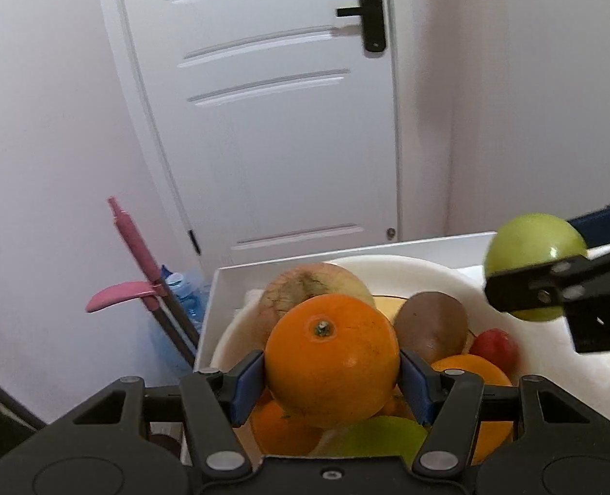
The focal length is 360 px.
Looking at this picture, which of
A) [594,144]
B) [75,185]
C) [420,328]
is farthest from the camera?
[75,185]

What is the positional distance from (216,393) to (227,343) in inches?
4.94

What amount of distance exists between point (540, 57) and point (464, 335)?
64.5 cm

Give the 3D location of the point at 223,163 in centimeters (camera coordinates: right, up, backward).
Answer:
(-26.8, 27.5, -114.2)

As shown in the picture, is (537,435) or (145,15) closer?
(537,435)

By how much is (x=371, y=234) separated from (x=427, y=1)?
851mm

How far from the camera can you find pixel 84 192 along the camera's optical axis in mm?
761

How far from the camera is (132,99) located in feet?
3.19

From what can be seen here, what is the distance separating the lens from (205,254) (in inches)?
53.51

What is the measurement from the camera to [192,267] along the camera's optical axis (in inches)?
53.93

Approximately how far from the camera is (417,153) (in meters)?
1.14

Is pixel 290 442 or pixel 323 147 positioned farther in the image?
pixel 323 147

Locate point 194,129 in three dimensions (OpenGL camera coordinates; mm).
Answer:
(-351, 374, -1067)

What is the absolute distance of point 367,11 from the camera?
851 mm

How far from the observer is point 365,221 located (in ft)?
4.28

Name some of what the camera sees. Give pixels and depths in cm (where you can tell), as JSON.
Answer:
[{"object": "kiwi", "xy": [429, 322], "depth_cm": 20.8}, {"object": "apple", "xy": [533, 256]}, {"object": "green fruit", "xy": [380, 438], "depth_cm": 14.1}, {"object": "red fruit", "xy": [494, 346], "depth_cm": 18.7}, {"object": "white fruit bowl", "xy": [439, 271], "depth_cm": 25.3}]

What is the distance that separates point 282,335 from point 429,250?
187 millimetres

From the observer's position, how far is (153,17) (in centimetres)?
84.0
